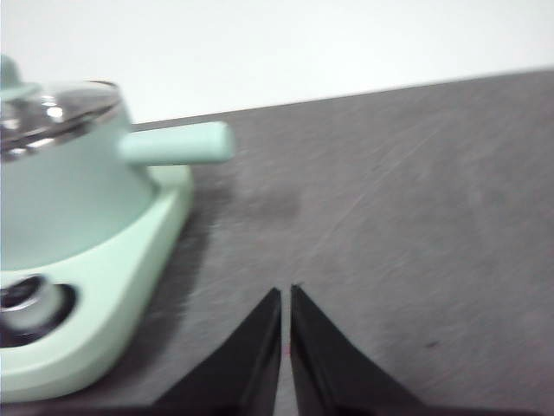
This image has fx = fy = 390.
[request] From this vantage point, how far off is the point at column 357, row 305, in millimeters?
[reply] 276mm
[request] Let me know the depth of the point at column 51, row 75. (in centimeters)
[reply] 69.4cm
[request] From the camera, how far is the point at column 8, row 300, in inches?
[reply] 9.0in
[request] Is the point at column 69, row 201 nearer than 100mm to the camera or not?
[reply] no
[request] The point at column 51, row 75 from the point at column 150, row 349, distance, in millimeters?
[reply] 623mm
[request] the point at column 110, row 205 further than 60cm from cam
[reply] no
